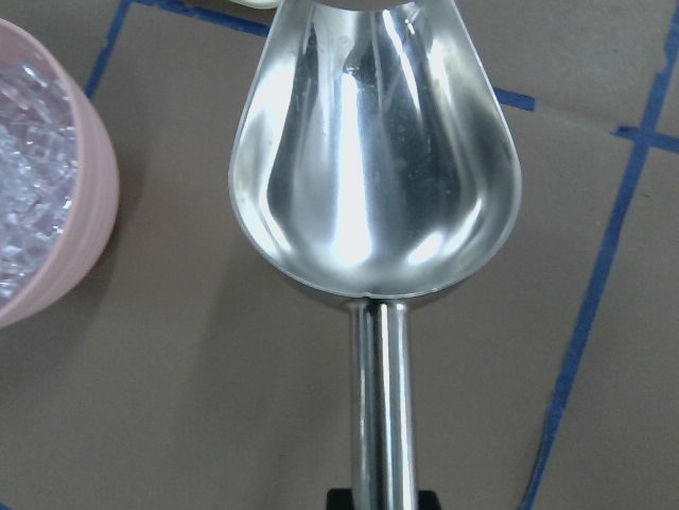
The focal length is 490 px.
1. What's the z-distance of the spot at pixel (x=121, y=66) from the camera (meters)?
0.383 m
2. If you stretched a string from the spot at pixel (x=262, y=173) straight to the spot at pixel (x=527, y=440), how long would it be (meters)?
0.250 m
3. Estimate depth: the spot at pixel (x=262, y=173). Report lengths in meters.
0.170 m
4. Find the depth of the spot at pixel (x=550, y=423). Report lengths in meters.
0.310 m
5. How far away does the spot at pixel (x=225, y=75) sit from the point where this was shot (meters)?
0.370 m
